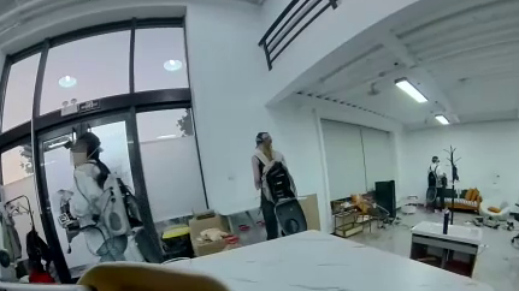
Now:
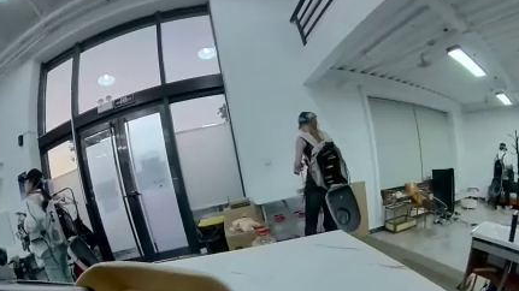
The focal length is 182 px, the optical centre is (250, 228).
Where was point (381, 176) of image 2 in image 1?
[330, 188]
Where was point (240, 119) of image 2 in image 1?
[205, 134]
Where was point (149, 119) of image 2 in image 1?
[114, 127]
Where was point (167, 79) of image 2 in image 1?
[136, 88]
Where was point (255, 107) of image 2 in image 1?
[220, 124]
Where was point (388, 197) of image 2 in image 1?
[337, 207]
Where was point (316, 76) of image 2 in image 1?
[278, 98]
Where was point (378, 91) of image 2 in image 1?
[330, 114]
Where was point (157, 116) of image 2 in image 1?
[122, 124]
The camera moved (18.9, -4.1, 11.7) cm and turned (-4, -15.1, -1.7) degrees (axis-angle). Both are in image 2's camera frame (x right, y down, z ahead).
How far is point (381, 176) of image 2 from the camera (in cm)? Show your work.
In image 1: (330, 188)
Lens distortion: too large to triangulate
Depth by eye ≈ 282.7 cm
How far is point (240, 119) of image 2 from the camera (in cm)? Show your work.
In image 1: (205, 134)
Lens distortion: too large to triangulate
Depth by eye ≈ 240.8 cm
